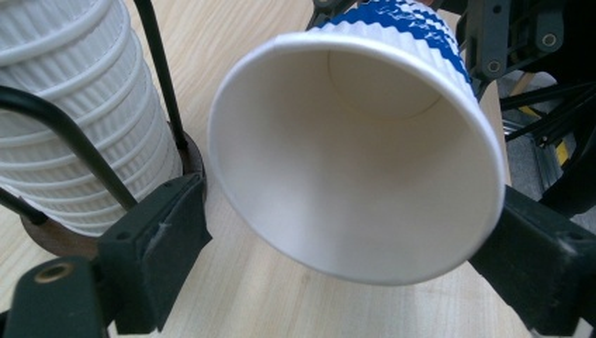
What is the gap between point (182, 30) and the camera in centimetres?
30.6

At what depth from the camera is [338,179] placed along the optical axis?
0.375 feet

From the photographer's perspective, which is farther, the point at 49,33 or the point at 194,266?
the point at 194,266

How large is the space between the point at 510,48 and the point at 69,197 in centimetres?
21.0

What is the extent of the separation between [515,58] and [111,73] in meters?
0.168

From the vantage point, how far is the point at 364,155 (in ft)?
0.385

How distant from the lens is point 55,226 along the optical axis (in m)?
0.177

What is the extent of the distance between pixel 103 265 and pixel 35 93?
64 millimetres

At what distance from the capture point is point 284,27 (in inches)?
13.21

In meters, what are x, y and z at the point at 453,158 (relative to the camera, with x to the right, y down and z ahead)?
(0.046, -0.003, 0.090)

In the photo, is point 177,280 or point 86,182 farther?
point 86,182

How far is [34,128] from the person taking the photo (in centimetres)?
10.0

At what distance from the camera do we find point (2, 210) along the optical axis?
18.6cm

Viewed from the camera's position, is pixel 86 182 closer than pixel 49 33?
No

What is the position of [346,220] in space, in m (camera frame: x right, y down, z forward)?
(0.017, 0.018, 0.107)

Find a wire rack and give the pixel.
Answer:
(163,78)

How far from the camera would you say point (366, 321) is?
0.184 metres
